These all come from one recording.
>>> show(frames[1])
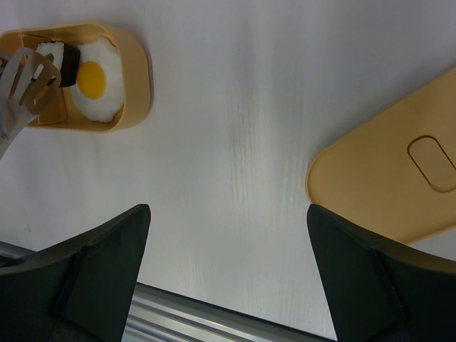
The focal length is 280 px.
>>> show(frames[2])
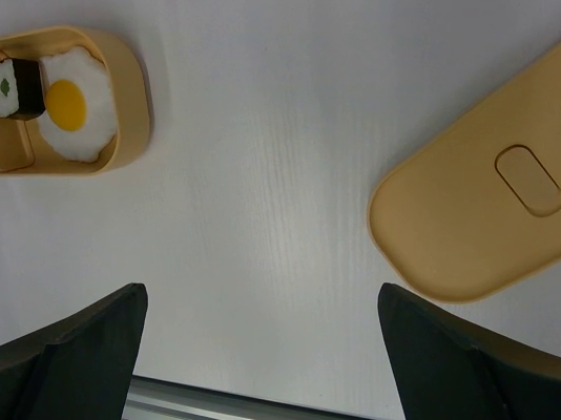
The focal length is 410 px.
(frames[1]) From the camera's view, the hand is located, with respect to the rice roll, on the right.
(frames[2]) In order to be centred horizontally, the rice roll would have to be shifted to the right.
